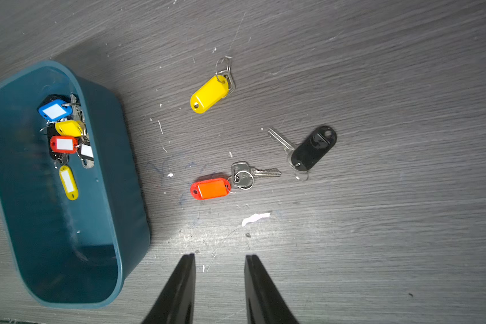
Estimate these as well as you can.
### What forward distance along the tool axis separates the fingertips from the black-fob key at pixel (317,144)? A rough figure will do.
11 centimetres.

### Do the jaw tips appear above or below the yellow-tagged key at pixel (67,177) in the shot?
In the shot, the jaw tips are below the yellow-tagged key at pixel (67,177).

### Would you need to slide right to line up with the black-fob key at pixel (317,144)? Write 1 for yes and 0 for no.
1

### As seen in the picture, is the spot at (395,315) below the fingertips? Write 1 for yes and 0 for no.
1.

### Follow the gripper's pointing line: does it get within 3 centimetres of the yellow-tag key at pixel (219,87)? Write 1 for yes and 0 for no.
0

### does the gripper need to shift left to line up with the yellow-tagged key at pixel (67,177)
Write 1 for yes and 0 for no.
1

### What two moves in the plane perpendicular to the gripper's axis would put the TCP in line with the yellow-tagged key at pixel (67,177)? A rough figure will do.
Left: 23 centimetres / down: 6 centimetres.

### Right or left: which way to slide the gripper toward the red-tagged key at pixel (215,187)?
Left.

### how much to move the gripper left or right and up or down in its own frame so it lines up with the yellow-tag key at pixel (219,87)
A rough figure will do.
The alignment correction needed for the yellow-tag key at pixel (219,87) in the tool frame is 1 centimetre left and 6 centimetres up.

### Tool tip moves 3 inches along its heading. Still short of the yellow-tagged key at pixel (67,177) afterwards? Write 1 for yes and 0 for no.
1

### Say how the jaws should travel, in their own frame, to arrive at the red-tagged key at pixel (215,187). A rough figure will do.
Left: 1 centimetre / down: 4 centimetres / forward: 12 centimetres.

